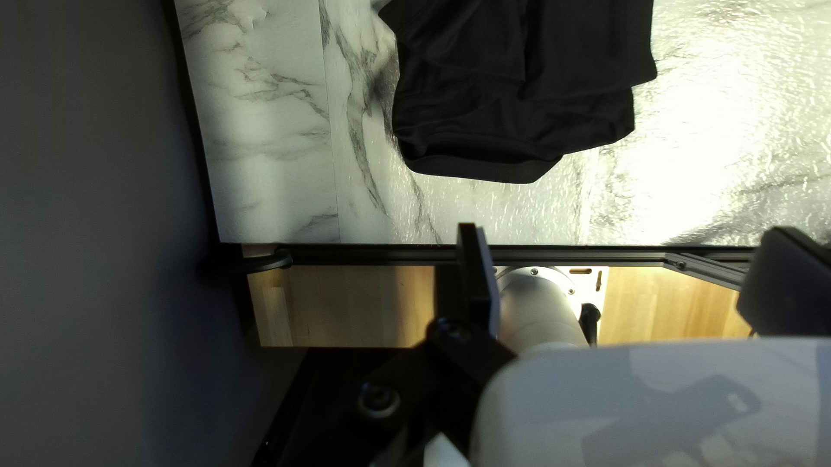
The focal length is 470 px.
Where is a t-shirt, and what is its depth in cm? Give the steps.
Position in the image: (523, 68)
Edges: (395, 91), (631, 91)
Size in the image = 631 − 395 = 236 px
Physical size ≈ 24.8 cm
Distance from the camera = focal length × physical size ÷ size in the image = 470 × 24.8 ÷ 236 = 49.4 cm
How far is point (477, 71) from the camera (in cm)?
48.0
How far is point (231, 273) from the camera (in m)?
0.581
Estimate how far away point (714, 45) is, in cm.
48.3
